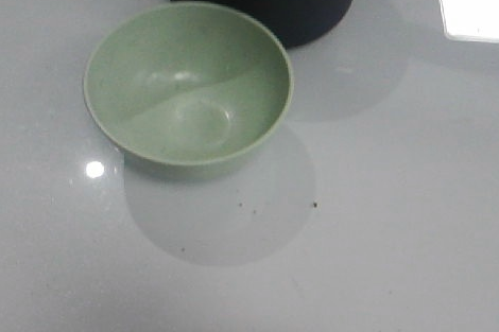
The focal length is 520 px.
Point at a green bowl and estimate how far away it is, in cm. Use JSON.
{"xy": [188, 85], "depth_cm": 41.8}
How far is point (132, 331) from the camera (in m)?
0.331
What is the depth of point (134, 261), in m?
0.351
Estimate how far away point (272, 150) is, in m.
0.394
